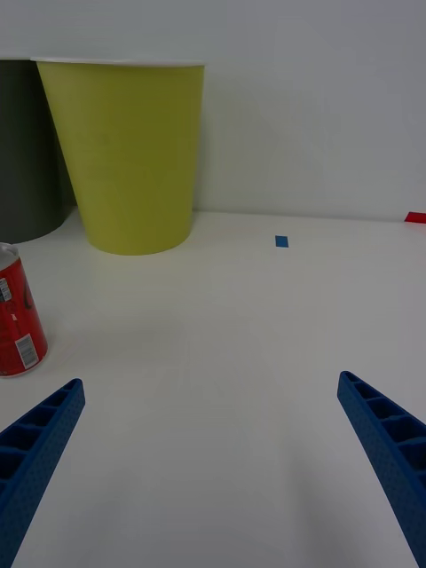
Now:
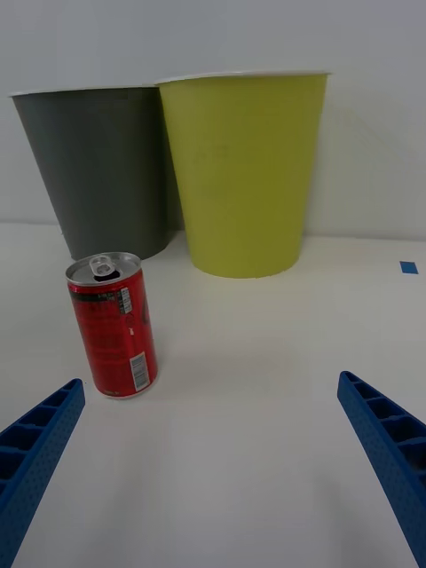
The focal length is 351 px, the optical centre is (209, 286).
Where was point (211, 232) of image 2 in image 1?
[102, 213]
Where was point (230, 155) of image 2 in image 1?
[113, 140]
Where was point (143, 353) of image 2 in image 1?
[28, 335]
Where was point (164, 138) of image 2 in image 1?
[51, 112]
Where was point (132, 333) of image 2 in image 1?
[15, 318]
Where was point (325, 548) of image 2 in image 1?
[177, 473]
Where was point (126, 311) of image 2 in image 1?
[6, 299]
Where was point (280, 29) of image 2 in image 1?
[163, 9]
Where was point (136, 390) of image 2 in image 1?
[25, 368]
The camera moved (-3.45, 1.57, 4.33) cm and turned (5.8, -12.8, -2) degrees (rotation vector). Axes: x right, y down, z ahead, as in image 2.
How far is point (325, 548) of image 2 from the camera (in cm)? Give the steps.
Same point in image 1: (177, 473)
Lens distortion: too large to triangulate
Estimated depth ≈ 17.4 cm
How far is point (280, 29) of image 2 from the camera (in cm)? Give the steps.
Same point in image 1: (163, 9)
Lens distortion: too large to triangulate
Estimated depth ≈ 45.1 cm
